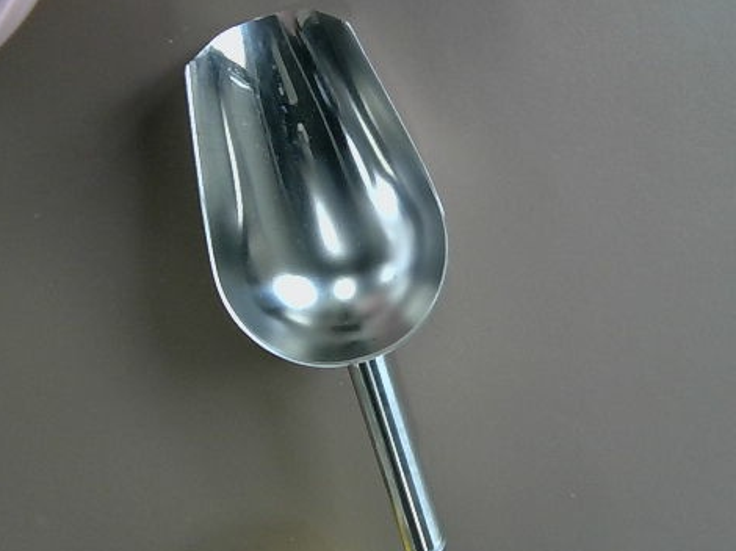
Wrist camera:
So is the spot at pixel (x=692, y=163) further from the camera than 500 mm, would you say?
No.

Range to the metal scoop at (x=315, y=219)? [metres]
From the viewpoint of this photo, the metal scoop at (x=315, y=219) is 0.309 m away.

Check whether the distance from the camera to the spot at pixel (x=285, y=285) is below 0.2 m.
No.

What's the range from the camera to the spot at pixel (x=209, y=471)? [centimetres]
In camera coordinates, the spot at pixel (x=209, y=471) has a depth of 37.1 cm.

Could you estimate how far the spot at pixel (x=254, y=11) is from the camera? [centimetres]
The spot at pixel (x=254, y=11) sits 30.3 cm from the camera.

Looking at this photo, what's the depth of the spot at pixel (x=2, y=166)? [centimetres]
From where the picture was taken, the spot at pixel (x=2, y=166) is about 31.9 cm away.

